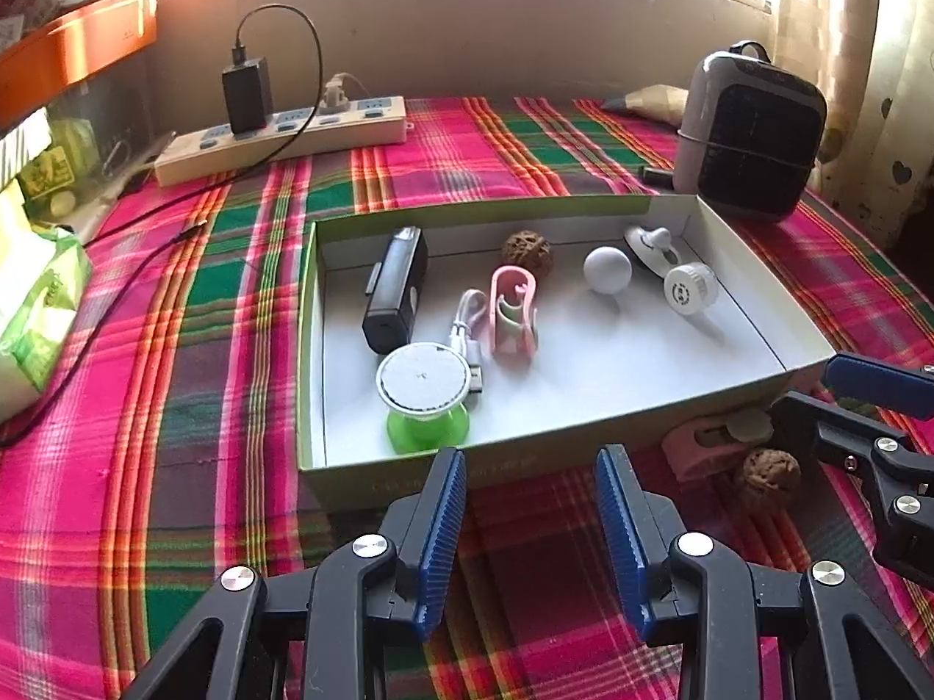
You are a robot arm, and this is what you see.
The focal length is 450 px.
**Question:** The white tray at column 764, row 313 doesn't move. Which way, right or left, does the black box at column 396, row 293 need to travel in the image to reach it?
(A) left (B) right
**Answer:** B

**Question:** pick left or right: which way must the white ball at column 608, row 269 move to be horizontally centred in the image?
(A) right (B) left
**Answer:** B

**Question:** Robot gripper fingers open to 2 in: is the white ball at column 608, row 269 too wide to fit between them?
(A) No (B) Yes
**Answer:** A

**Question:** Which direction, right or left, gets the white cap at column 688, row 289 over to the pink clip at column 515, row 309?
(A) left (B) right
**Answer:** A

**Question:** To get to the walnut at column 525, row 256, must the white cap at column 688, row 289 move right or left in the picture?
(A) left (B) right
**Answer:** A

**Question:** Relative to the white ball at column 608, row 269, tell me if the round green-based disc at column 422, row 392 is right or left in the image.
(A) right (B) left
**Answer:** B

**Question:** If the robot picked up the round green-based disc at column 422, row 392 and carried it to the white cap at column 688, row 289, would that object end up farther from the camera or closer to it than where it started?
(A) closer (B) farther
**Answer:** B

